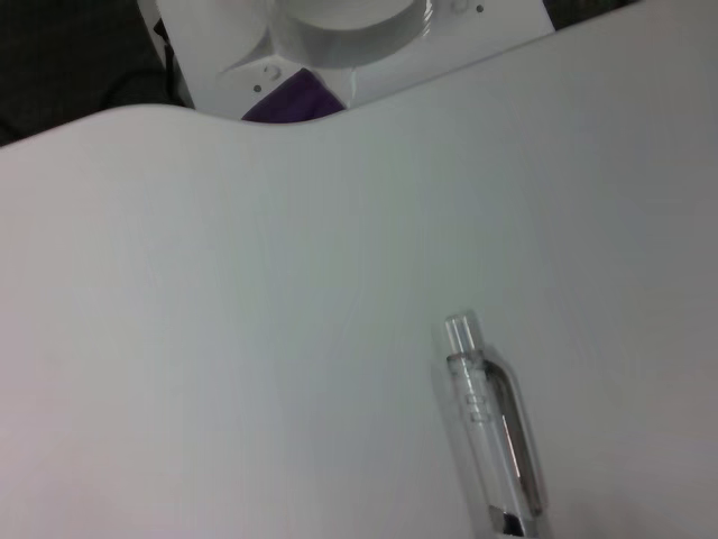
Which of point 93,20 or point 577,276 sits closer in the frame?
point 577,276

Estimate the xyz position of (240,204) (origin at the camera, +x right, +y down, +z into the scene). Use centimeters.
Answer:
(-3.8, -2.0, 20.6)

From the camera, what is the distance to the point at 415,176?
207 millimetres

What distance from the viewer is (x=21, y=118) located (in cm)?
98.8

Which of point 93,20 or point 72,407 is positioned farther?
point 93,20

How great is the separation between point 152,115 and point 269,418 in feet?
0.322

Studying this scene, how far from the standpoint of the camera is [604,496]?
0.645ft

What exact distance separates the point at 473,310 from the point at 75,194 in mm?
124

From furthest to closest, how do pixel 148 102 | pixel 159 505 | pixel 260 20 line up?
pixel 148 102
pixel 260 20
pixel 159 505

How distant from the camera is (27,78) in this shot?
0.993 meters

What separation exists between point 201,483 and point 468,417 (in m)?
0.079

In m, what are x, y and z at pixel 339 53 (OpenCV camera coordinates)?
(-0.028, -0.227, 0.711)

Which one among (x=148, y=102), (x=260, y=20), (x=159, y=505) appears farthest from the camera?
(x=148, y=102)

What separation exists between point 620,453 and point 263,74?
61.8 centimetres

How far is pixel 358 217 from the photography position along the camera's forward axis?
0.206m

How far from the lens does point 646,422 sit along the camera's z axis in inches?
7.86

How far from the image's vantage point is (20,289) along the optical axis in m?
0.202

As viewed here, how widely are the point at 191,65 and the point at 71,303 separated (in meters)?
0.589

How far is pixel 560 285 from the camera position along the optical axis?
204 millimetres

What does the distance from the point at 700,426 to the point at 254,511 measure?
0.131 meters

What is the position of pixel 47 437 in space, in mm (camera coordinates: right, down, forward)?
(-92, 48, 197)

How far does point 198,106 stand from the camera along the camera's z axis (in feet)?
2.401

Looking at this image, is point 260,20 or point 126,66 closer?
point 260,20
